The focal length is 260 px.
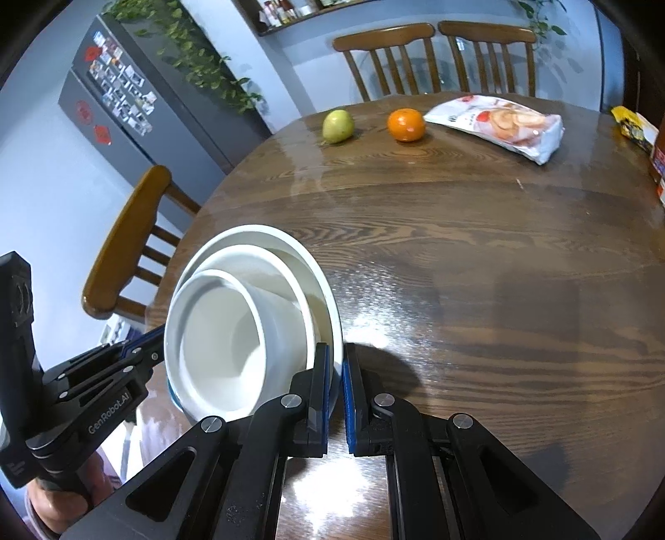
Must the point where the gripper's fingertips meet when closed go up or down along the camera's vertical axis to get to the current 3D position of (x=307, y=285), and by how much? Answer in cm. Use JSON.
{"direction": "up", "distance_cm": 3.6}

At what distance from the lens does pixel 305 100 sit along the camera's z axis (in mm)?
1173

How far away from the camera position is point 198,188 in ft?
4.019

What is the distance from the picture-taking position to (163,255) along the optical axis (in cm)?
53.2

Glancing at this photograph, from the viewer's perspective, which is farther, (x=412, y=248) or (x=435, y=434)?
(x=412, y=248)

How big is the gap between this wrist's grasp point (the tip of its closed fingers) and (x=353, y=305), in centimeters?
12.6

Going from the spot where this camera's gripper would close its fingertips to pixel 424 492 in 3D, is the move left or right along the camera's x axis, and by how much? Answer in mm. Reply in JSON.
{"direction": "right", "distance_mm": 21}

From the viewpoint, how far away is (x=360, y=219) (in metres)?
0.306

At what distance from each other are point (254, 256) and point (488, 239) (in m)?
0.227

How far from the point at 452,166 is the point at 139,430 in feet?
2.017

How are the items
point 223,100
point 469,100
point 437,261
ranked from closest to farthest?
point 437,261
point 469,100
point 223,100

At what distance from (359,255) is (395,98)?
43.7cm

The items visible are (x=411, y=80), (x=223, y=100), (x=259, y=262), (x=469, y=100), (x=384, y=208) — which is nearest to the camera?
(x=259, y=262)

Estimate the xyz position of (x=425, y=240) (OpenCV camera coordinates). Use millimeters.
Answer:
(102, -47, 257)

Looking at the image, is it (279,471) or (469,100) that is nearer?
(279,471)

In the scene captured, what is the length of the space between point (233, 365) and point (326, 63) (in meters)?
1.459

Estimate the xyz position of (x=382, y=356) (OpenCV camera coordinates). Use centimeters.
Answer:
(4.7, 6.3, 21.6)

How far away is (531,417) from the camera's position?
13.8 centimetres

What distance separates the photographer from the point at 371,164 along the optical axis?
1.161ft

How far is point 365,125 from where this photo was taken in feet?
1.389

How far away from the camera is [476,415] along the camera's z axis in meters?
0.161

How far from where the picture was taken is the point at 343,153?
1.298 ft

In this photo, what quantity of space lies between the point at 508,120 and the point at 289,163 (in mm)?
386

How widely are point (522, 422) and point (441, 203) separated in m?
0.245

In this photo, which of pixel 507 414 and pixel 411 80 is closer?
pixel 507 414

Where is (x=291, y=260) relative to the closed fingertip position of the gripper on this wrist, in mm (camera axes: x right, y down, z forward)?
(-22, -49, 7)

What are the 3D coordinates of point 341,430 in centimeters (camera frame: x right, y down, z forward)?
(0.9, 12.5, 19.4)
